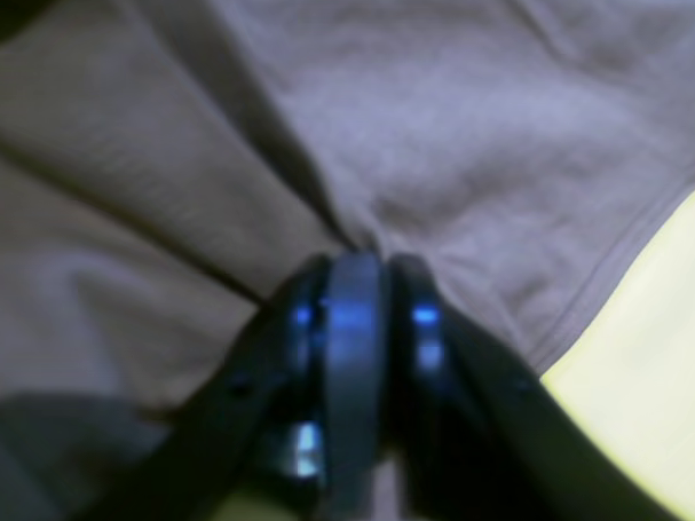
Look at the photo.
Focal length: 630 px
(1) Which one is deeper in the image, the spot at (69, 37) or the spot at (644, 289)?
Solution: the spot at (644, 289)
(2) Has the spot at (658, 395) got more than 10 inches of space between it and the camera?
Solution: nope
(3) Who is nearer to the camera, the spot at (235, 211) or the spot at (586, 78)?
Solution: the spot at (235, 211)
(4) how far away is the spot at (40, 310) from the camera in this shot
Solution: 5 inches
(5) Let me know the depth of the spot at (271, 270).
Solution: 6 inches
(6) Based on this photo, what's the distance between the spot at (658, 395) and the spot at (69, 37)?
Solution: 8 inches
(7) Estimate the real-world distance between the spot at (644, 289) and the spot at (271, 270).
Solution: 5 inches
